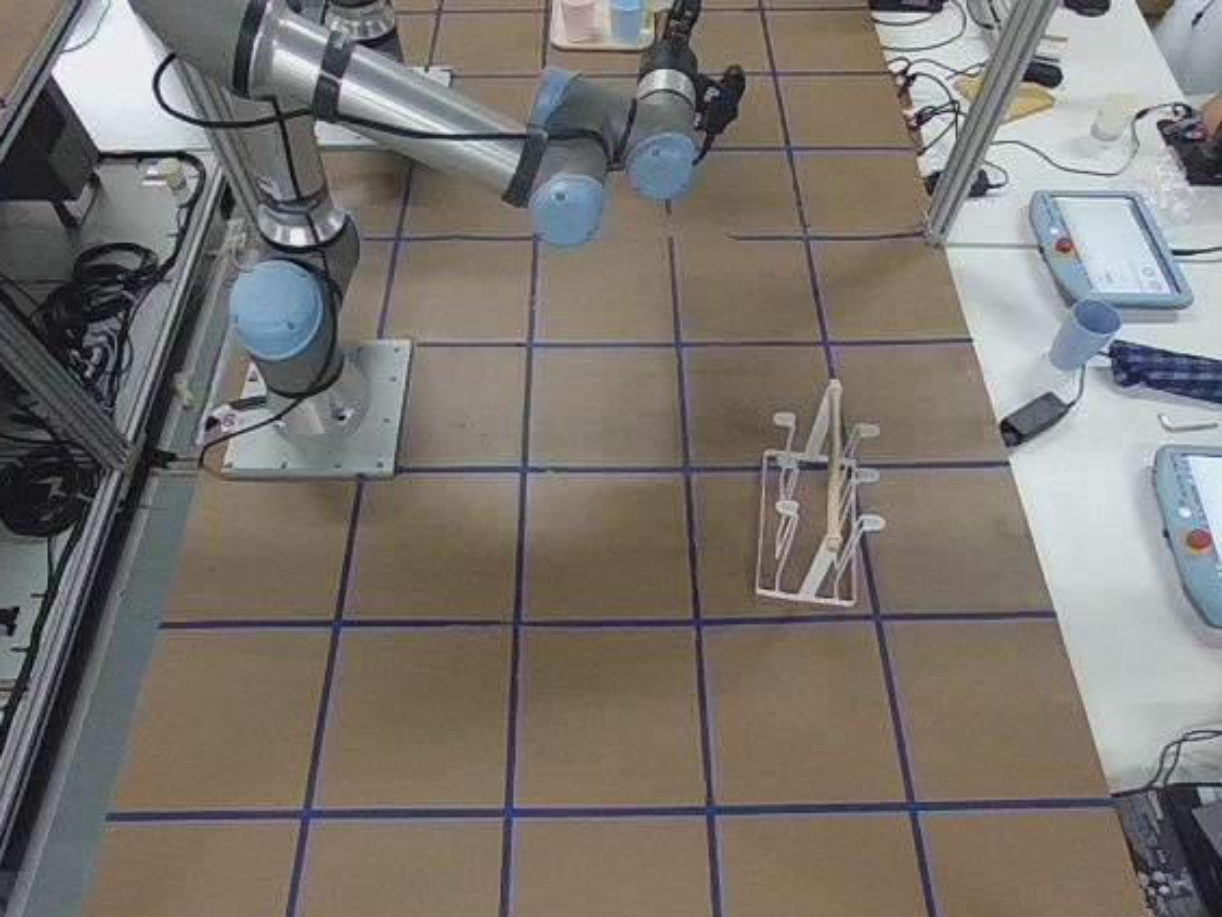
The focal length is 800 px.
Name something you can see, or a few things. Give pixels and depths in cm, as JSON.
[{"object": "white wire cup rack", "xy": [807, 495], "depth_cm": 115.2}, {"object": "aluminium frame post", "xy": [1021, 46], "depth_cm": 110.1}, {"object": "blue plaid umbrella", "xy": [1212, 382], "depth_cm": 130.8}, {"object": "black cable bundle", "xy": [85, 317], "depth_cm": 217.1}, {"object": "blue cup on desk", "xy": [1088, 326], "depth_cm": 130.7}, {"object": "black power adapter", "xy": [1043, 412], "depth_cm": 129.3}]
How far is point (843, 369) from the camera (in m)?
1.263
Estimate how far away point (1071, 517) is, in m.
1.220
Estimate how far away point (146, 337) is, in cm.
216.8
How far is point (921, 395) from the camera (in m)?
1.239
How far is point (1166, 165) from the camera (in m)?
1.607
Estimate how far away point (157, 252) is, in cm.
231.6
